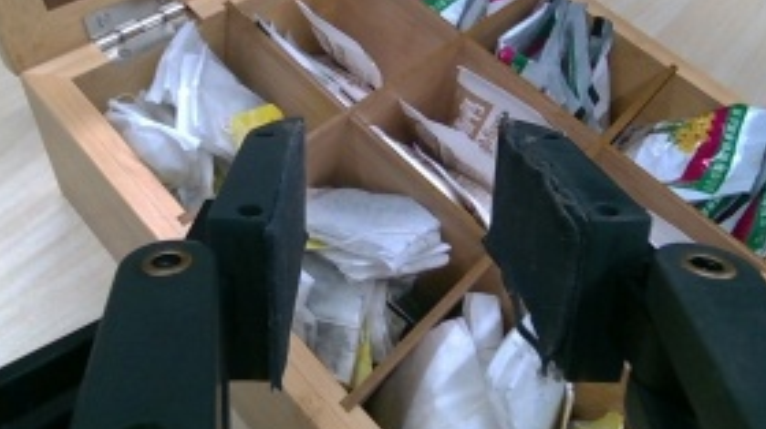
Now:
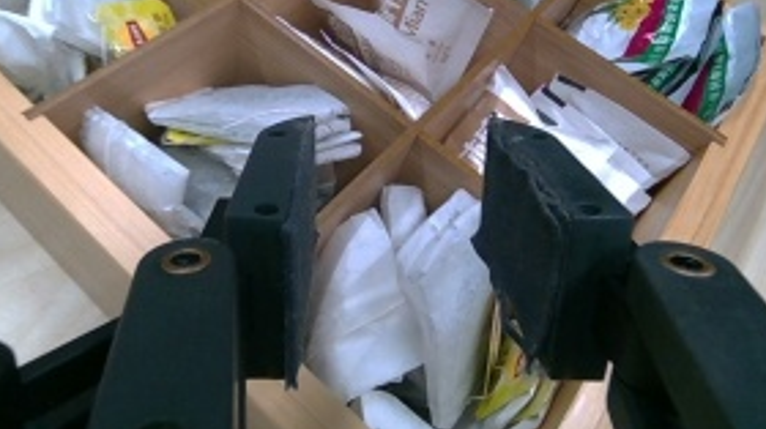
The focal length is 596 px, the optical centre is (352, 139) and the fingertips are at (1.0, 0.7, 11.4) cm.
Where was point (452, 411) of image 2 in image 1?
out of view
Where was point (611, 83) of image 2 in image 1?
[667, 206]
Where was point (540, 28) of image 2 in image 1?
[607, 153]
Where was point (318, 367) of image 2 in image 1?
out of view
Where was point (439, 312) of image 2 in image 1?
[519, 421]
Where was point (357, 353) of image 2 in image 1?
out of view
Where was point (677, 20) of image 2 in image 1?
[732, 149]
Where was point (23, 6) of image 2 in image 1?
[171, 117]
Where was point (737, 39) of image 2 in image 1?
out of view
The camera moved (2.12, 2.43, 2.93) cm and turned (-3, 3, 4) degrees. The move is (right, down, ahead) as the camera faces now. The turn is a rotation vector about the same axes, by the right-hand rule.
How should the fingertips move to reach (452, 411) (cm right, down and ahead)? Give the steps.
Same point in image 1: out of view, so can't triangulate
Depth ~ 14.5 cm
Right of the camera = (x - centre x) * depth / focal length = (452 - 352) * 14.5 / 596 = 2.4 cm
Down from the camera = (y - centre y) * depth / focal length = (411 - 139) * 14.5 / 596 = 6.6 cm
Offset = (right, down, depth) - fingertips = (2.4, 6.6, 14.5) - (1.0, 0.7, 11.4) = (1.4, 5.9, 3.1) cm
Between the fingers? no
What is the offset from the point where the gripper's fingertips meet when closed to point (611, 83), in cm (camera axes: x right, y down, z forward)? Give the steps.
Same point in image 1: (667, 206)
Lens distortion: small
With the camera's turn undone = (667, 206) rotated by (3, -3, -4) degrees = (630, 153)
Shift in y = 153 - 83 = 70 px
Pixels from centre = 153 - 139 = 14 px
Depth = (focal length * move down - pixels from centre * move ahead) / shift = (596 * 2.43 - 14 * 2.93) / 70 = (1448.28 - 41.02) / 70 = 1407.26 / 70 = 20.1 cm
Right of the camera = (x - centre x) * depth / focal length = (611 - 352) * 20.1 / 596 = 8.7 cm
Down from the camera = (y - centre y) * depth / focal length = (83 - 139) * 20.1 / 596 = -1.9 cm
Offset = (right, down, depth) - fingertips = (8.7, -1.9, 20.1) - (1.0, 0.7, 11.4) = (7.7, -2.6, 8.7) cm
Between the fingers? no
